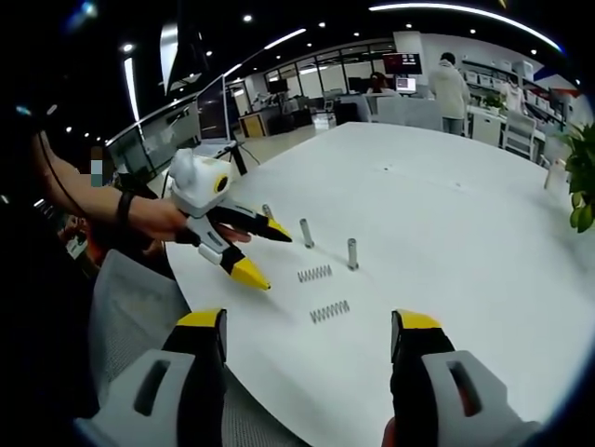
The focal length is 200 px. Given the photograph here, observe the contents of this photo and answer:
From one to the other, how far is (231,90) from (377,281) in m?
6.580

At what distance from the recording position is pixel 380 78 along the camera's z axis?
1.647 metres

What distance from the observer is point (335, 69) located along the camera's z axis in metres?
4.360

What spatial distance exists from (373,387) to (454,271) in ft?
0.682

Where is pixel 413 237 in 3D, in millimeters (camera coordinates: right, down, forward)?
(190, 17, 311)

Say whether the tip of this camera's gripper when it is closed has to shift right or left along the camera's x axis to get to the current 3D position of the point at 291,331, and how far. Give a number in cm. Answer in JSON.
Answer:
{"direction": "left", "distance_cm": 2.3}

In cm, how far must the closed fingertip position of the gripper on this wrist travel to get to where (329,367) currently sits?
12.5

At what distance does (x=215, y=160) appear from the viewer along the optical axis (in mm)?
225

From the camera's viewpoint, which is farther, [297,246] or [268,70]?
[268,70]

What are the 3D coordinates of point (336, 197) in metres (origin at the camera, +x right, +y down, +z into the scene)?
(0.072, -0.071, 0.458)

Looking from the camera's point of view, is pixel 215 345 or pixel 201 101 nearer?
pixel 215 345

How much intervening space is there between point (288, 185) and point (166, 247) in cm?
40.8

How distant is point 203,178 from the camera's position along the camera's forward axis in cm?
20.6

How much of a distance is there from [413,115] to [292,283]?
50.67 inches

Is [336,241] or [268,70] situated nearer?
[336,241]

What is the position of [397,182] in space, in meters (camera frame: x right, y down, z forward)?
(0.234, -0.115, 0.456)

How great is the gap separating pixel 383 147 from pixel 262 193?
47.9 cm

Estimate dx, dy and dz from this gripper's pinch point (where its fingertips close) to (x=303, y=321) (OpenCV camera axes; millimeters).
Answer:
(-7, 65, 121)

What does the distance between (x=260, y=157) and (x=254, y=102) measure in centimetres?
270.6

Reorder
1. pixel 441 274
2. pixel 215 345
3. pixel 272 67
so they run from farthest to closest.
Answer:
pixel 272 67 → pixel 441 274 → pixel 215 345

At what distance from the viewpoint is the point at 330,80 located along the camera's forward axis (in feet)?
15.052

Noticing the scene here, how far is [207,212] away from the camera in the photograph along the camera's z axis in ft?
0.801

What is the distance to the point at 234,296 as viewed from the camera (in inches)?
11.85

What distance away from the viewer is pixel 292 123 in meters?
4.469

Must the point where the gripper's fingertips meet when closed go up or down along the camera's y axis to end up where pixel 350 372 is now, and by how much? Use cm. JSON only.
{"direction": "down", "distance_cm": 10.6}

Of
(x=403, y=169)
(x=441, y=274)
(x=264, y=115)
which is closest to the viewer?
(x=441, y=274)

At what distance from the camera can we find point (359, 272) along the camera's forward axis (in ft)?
0.946
